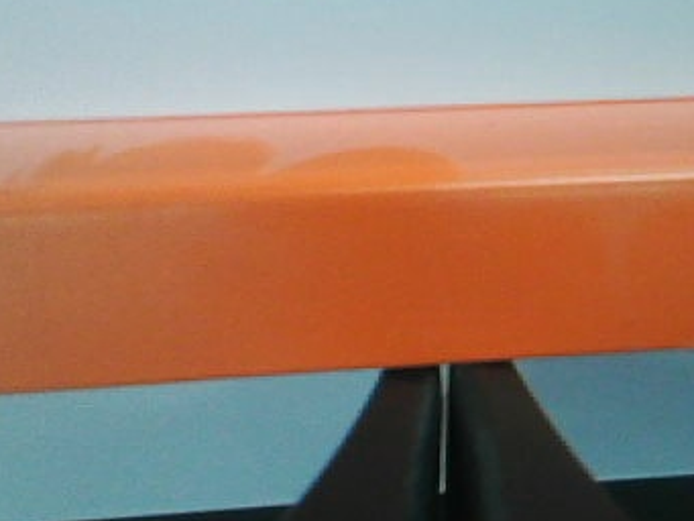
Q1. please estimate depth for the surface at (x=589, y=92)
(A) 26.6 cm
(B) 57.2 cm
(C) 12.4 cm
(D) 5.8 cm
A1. C

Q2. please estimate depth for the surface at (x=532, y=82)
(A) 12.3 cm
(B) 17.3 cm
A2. A

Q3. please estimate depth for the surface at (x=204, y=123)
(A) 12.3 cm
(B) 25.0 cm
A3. A

